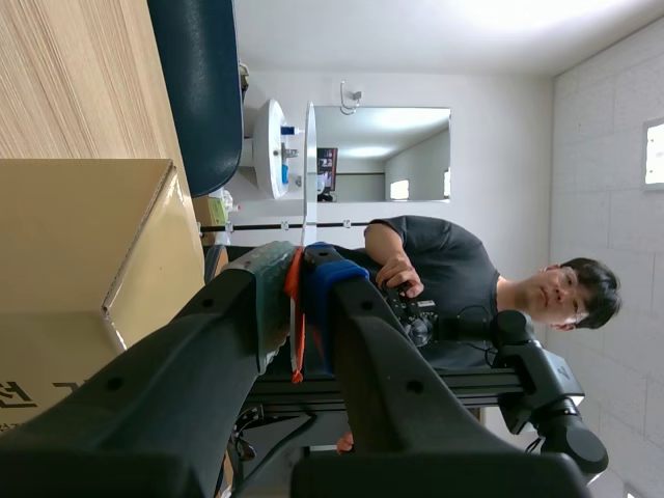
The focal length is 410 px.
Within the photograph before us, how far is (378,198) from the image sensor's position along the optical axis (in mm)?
2992

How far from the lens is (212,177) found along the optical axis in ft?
1.942

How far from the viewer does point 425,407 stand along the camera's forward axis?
59 millimetres

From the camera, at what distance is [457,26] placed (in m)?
1.944

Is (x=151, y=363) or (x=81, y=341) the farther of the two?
(x=81, y=341)

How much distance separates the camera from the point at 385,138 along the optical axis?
2851 mm

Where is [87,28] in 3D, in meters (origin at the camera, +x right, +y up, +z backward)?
(-0.192, 0.167, -0.306)

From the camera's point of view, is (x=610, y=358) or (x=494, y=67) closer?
(x=610, y=358)

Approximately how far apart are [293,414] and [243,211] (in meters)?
1.656

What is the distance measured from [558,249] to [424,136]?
3.754 feet

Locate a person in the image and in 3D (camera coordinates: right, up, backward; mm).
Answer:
(446, 280), at (285, -89, -1065)

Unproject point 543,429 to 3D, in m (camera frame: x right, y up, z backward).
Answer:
(0.418, -0.371, -0.817)

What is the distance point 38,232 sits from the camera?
6.12 inches

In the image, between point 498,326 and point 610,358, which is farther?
point 610,358

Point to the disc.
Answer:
(310, 165)

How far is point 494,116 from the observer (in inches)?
100.07

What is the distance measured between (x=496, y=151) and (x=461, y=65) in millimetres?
572

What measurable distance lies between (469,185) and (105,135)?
8.160 feet

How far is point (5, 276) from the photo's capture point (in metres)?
0.139
